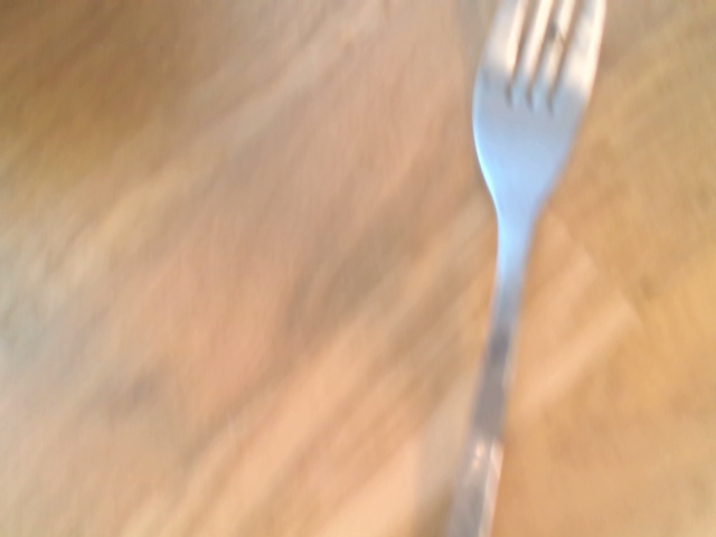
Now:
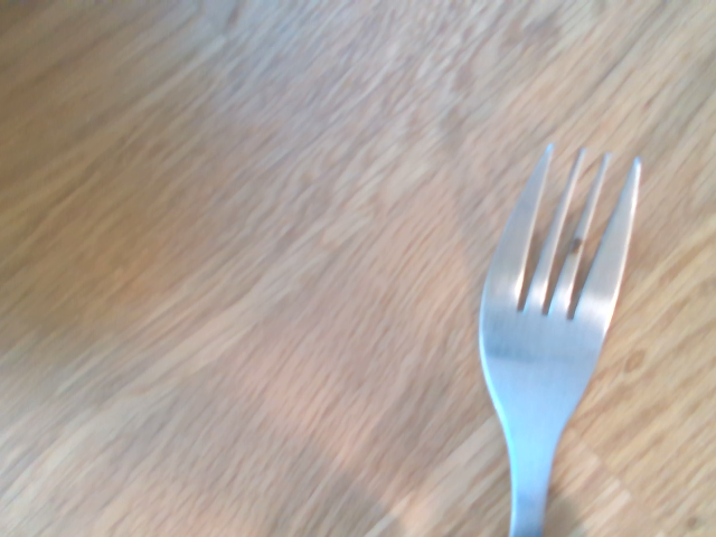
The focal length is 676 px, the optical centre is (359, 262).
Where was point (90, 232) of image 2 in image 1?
[141, 24]
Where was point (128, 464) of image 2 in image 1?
[176, 225]
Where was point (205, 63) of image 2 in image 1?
out of view
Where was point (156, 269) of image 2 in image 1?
[198, 58]
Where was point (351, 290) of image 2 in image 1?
[365, 83]
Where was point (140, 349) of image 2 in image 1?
[185, 128]
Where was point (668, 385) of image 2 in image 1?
[628, 170]
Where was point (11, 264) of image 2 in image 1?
[74, 50]
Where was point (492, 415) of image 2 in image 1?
[481, 191]
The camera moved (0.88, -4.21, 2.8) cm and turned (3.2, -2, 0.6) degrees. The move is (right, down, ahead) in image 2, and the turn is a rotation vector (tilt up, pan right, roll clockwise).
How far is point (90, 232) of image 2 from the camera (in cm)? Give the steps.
In image 1: (141, 24)
Lens distortion: small
With the camera's turn undone = (141, 24) rotated by (-3.2, 2, -0.6) degrees = (168, 70)
Disparity in y = 70 - 232 = -162 px
Pixels from centre = 70 - 262 = -192 px
Depth = (focal length * move down - pixels from centre * move ahead) / disparity = (676 * (-4.21) - (-192) * 2.8) / (-162) = (-2845.96 - (-537.6)) / (-162) = -2308.36 / (-162) = 14.2 cm
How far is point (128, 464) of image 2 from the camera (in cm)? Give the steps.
In image 1: (176, 225)
Lens distortion: small
With the camera's turn undone = (176, 225) rotated by (-3.2, 2, -0.6) degrees = (201, 265)
Disparity in y = 265 - 464 = -199 px
Pixels from centre = 265 - 262 = 3 px
Depth = (focal length * move down - pixels from centre * move ahead) / disparity = (676 * (-4.21) - 3 * 2.8) / (-199) = (-2845.96 - 8.4) / (-199) = -2854.36 / (-199) = 14.3 cm
